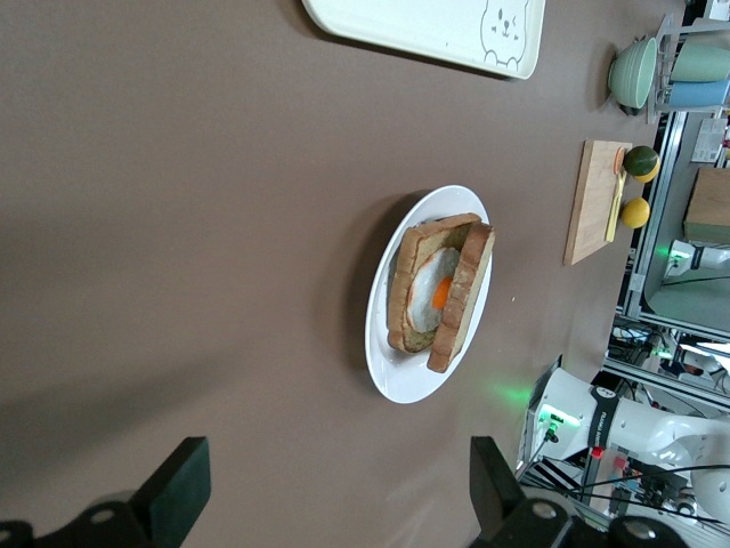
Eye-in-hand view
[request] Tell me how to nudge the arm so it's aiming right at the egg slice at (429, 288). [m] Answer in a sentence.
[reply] Centering the claw on the egg slice at (429, 288) means moving it 0.07 m right and 0.03 m up.
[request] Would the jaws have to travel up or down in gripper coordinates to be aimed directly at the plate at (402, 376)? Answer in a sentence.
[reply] In the gripper's frame, pointing straight at the plate at (402, 376) requires the gripper to move down.
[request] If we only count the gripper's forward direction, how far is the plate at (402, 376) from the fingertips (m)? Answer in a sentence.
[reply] Along where the gripper points, the separation between its tips and the plate at (402, 376) is 0.28 m.
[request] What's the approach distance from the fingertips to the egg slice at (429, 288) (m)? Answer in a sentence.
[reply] The along-axis distance from the fingertips to the egg slice at (429, 288) works out to 0.25 m.
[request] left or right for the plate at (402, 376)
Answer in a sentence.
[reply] The plate at (402, 376) is positioned to the gripper's right.
